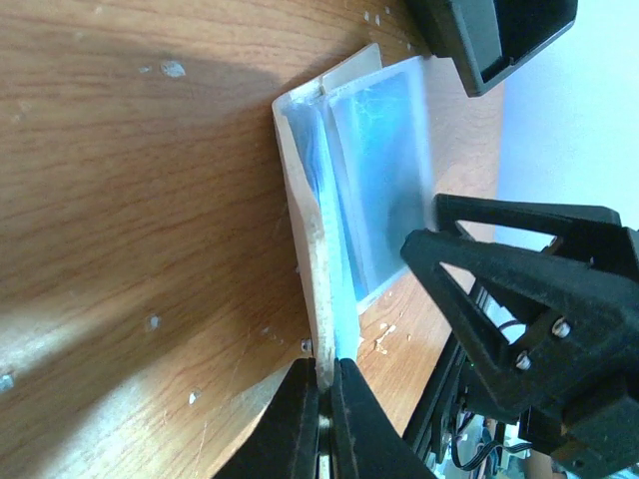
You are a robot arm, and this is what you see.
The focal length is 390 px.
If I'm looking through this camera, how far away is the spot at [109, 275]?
About 8.3 cm.
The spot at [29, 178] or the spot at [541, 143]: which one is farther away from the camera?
I'd go with the spot at [541, 143].
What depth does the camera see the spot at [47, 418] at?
The camera is 7.5 cm from the spot at [47, 418].
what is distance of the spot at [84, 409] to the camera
Estimated at 8.1 cm.
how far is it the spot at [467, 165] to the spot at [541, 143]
Roughly 29.5 cm in a straight line.
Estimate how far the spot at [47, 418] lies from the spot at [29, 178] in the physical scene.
Approximately 4.6 cm.
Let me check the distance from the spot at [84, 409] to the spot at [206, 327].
Somewhere around 3.5 cm.
